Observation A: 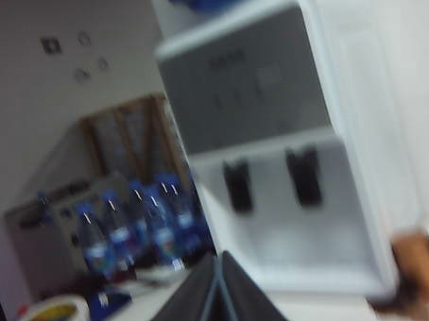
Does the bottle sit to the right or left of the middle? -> left
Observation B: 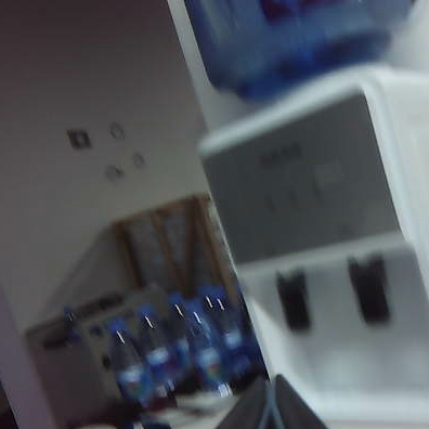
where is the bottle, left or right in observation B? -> left
